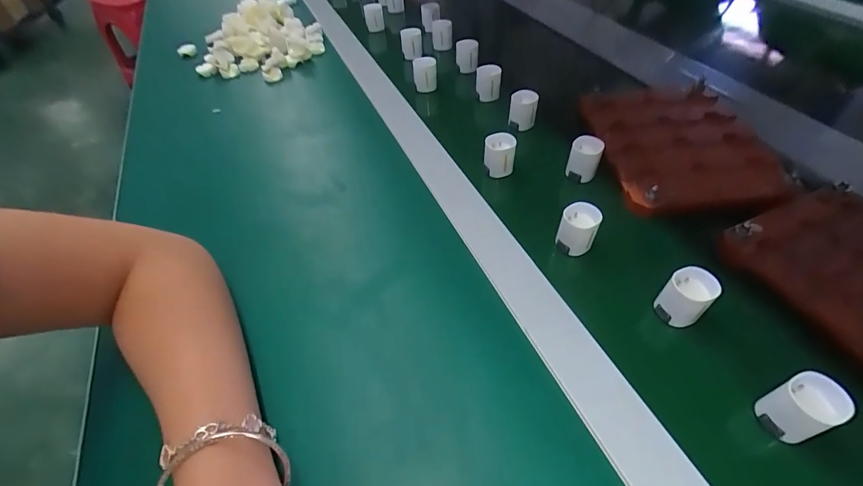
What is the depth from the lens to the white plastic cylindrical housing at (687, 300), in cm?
29.0
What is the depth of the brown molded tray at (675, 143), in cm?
41.1
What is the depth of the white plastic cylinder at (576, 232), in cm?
33.8
